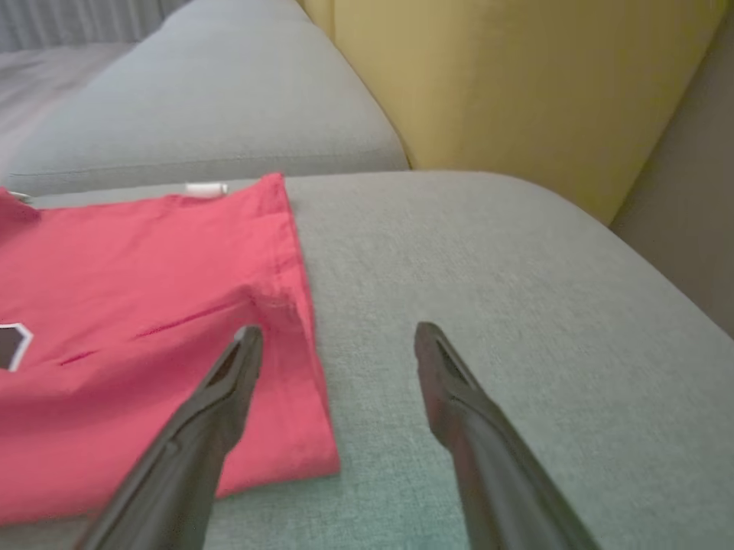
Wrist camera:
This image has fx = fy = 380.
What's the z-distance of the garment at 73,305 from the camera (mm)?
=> 189
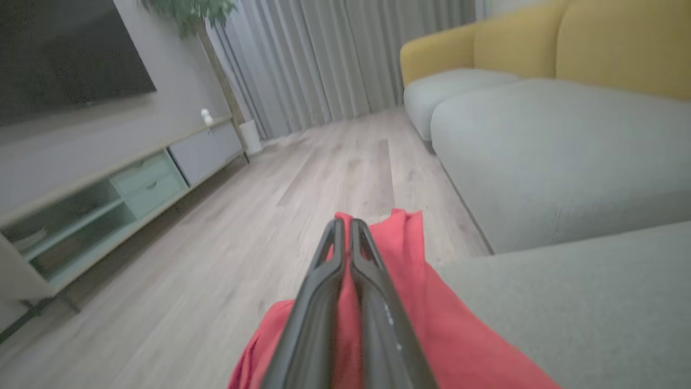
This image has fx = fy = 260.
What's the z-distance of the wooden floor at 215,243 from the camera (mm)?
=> 1410
